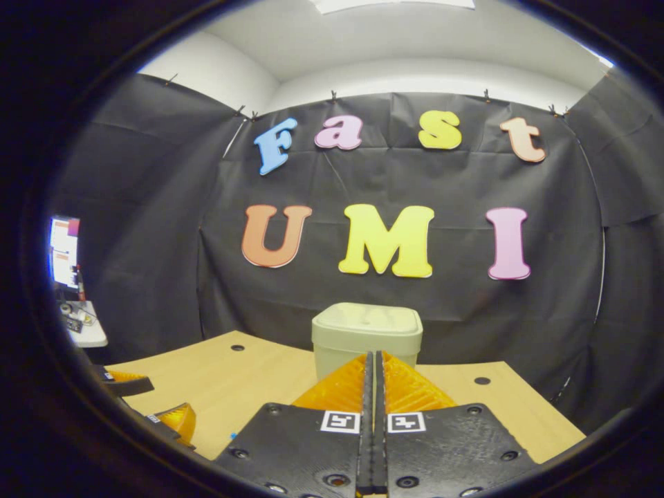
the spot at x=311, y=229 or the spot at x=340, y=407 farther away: The spot at x=311, y=229
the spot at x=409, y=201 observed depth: 80.7 cm
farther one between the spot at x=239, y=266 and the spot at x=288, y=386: The spot at x=239, y=266
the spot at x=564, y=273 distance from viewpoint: 46.4 cm
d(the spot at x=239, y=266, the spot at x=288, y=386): 60.7 cm
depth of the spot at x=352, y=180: 90.2 cm
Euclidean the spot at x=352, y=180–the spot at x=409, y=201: 26.5 cm
